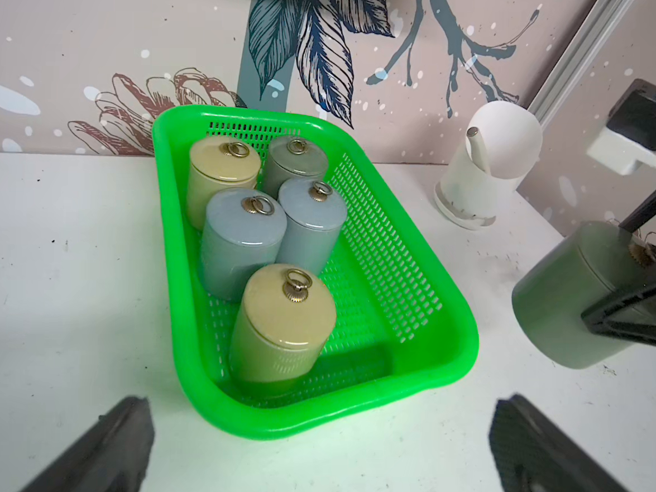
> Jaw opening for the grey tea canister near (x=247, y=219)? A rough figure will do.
about 7 cm
